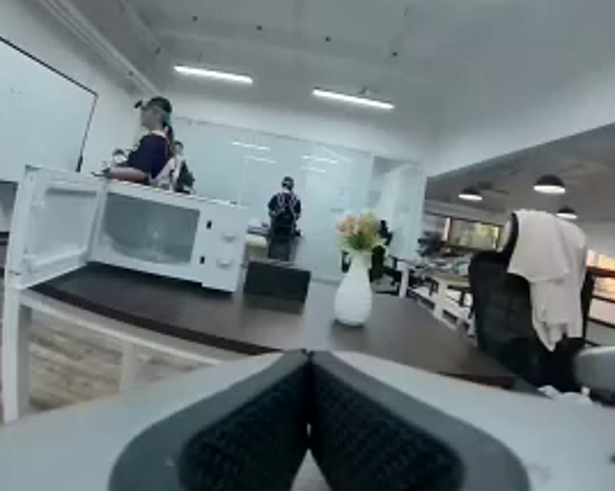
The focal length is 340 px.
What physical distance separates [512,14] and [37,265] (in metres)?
4.912

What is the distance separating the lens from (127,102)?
539.9cm

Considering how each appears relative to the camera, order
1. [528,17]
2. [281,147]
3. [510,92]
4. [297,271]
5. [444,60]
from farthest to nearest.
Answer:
[281,147]
[444,60]
[510,92]
[528,17]
[297,271]

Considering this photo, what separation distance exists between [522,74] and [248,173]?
4.535m

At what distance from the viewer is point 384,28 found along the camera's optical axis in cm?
428.3

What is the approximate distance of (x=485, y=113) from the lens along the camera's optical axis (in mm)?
4464

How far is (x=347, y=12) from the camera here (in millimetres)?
4041

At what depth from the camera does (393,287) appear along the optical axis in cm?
526.2

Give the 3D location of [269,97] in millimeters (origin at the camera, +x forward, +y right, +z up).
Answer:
(5850, -696, 2668)

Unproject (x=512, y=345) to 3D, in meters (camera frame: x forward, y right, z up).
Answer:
(1.040, 0.660, -0.343)

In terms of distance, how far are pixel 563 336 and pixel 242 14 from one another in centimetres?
547.5

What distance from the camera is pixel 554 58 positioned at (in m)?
3.007

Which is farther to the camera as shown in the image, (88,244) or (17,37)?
(17,37)

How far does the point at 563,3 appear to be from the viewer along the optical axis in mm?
2624

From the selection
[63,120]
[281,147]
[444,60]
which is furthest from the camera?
[281,147]

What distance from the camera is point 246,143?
19.433 feet

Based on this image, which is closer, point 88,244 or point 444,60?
point 88,244

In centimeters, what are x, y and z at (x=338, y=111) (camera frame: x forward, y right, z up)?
(589.8, 56.7, 241.2)

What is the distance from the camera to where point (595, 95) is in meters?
2.504

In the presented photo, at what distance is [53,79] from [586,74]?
4.810 meters

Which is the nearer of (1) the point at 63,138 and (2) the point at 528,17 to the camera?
(1) the point at 63,138

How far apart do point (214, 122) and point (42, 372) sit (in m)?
5.216

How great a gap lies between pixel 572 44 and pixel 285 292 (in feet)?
12.927
